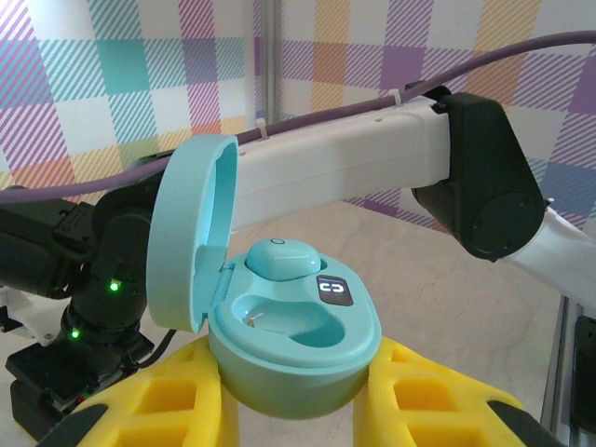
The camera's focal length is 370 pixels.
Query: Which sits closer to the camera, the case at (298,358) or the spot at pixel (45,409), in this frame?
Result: the case at (298,358)
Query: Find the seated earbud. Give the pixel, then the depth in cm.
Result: (278,257), 9.7 cm
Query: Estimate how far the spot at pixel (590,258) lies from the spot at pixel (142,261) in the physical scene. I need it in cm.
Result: 35.8 cm
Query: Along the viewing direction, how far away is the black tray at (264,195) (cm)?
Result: black tray not found
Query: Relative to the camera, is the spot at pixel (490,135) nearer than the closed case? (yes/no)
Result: closed case not found
